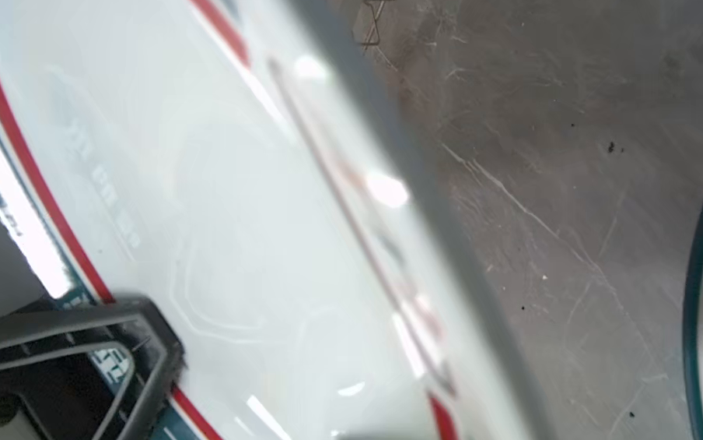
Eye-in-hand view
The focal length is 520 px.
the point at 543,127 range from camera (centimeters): 24.5
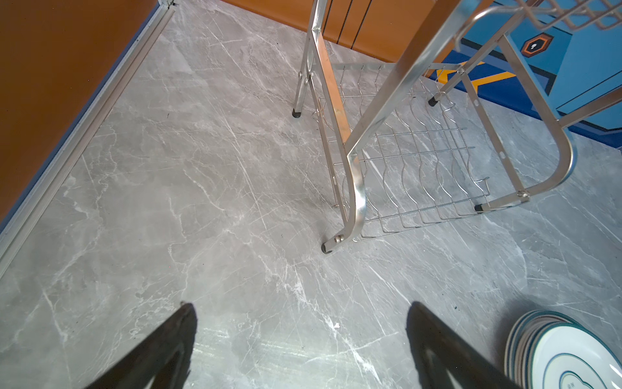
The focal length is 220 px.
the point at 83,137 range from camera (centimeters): 31.4
